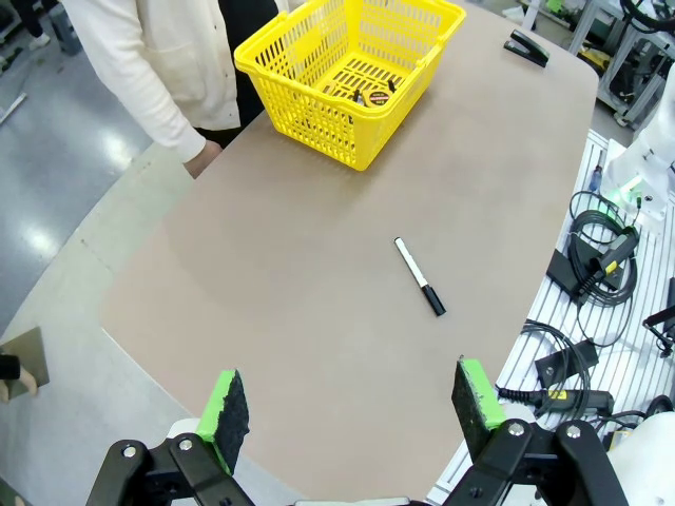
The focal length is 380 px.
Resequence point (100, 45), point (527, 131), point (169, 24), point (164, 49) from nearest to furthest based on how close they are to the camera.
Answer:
point (100, 45), point (169, 24), point (164, 49), point (527, 131)

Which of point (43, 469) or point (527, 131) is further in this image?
point (43, 469)

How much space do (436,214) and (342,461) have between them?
16.08 inches

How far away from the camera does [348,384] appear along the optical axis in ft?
1.68

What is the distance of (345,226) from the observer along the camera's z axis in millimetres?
605

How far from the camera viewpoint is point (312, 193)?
24.72 inches

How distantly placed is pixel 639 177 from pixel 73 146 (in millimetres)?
2633

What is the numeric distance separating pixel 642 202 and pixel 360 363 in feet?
2.75

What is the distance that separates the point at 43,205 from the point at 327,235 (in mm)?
1983

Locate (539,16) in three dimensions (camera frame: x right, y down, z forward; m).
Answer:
(1.624, -1.913, 2.296)

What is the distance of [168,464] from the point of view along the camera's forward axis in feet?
0.32

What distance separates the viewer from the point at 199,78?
66.8cm

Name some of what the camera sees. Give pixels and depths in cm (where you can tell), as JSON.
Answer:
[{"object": "basket", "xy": [316, 132], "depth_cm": 58.2}, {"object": "tape measure", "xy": [374, 97]}]

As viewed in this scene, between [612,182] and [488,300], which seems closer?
[488,300]

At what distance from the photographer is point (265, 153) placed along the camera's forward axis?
2.159 feet

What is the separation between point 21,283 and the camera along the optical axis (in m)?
1.51

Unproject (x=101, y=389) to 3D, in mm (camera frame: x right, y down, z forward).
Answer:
(-963, 548, 1300)

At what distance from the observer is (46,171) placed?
178.6 centimetres
